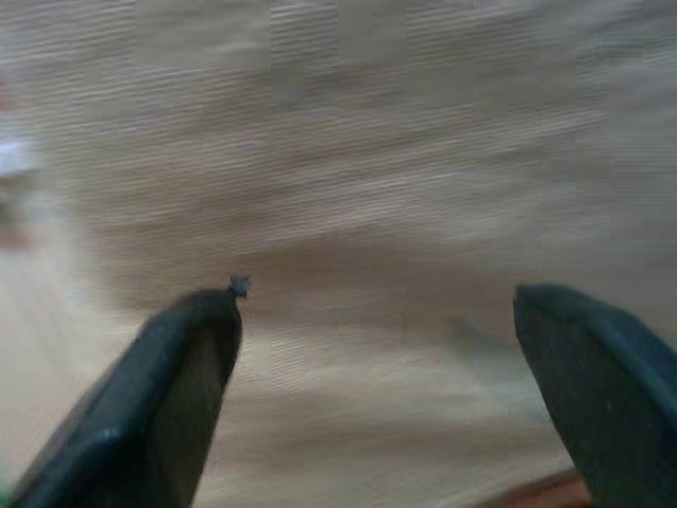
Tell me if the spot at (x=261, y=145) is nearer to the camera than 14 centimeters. yep
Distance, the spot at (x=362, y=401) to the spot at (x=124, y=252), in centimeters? Close to 9.4 centimeters.
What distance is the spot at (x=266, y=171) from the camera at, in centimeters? Roughly 10.4 centimeters from the viewpoint.
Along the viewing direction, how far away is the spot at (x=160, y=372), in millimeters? Roughly 64 millimeters.
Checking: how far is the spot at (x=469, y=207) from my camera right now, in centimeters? Around 11.6 centimeters.
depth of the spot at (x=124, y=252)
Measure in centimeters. The spot at (x=124, y=252) sits about 11.5 centimeters away.
